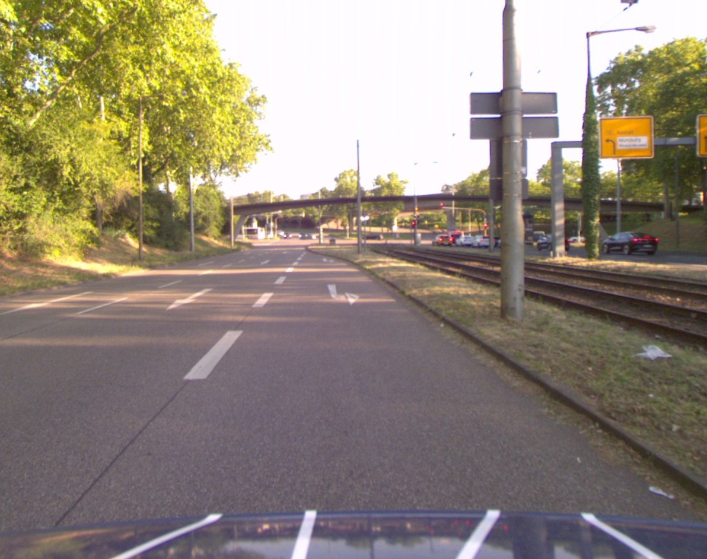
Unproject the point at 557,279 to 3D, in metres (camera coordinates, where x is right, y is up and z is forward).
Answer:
(6.71, 0.07, 18.84)

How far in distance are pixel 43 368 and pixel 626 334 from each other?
8662 mm

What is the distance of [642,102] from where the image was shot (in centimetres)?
5562

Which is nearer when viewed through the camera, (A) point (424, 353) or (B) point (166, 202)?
(A) point (424, 353)

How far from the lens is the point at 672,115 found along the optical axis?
47587 mm

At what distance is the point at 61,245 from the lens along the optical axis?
2339 cm

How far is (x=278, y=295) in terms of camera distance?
15.0 metres

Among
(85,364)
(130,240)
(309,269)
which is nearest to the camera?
(85,364)

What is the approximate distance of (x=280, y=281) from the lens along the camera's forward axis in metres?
19.4

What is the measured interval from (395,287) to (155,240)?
31130mm

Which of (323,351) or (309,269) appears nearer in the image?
(323,351)

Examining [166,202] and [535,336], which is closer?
[535,336]

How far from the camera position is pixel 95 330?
9.89 meters

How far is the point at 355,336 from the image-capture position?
8.85m

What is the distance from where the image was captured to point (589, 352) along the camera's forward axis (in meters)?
6.75

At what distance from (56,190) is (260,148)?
4131 cm

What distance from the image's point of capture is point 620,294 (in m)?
14.3

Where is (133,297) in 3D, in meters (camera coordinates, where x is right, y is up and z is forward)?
(-6.61, -0.51, 15.56)

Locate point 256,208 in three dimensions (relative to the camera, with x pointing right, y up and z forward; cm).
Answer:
(-1453, 1042, 7718)

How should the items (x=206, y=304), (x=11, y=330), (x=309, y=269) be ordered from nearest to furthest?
1. (x=11, y=330)
2. (x=206, y=304)
3. (x=309, y=269)

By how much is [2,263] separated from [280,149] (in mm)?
52578

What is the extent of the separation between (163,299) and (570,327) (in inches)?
420

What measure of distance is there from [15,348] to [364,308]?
22.3 ft
